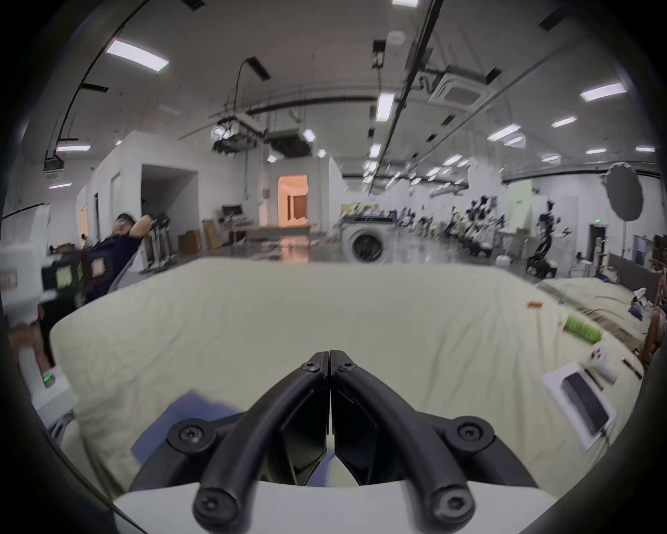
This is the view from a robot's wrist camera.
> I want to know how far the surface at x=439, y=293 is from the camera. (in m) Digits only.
0.63
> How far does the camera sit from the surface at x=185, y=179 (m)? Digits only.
4.27
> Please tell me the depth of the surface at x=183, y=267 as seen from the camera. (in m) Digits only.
0.95
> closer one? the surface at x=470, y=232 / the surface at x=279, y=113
surface at x=470, y=232
